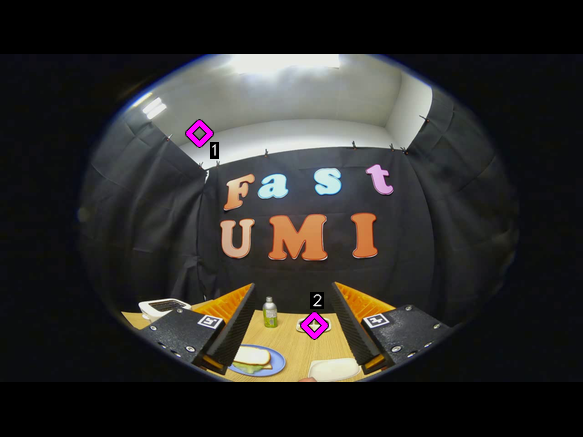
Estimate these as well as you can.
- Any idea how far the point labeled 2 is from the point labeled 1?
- 332.1 centimeters
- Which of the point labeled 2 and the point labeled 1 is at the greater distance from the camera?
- the point labeled 1
